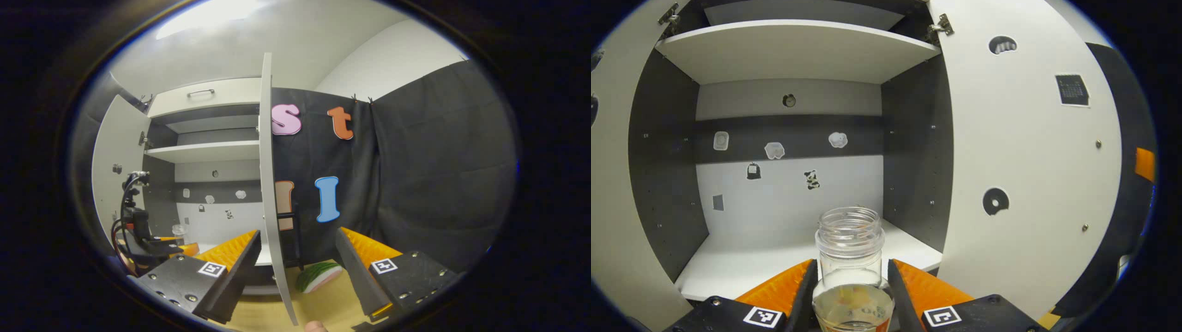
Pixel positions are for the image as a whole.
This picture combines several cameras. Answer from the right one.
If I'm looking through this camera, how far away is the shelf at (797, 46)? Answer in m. ~0.268 metres
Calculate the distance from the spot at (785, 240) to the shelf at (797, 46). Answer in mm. ~455 millimetres
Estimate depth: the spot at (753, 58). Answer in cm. ~26.6 centimetres
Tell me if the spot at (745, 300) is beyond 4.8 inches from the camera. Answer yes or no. no
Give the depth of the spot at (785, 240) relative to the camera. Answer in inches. ~15.2 inches
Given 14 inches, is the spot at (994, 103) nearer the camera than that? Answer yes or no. yes
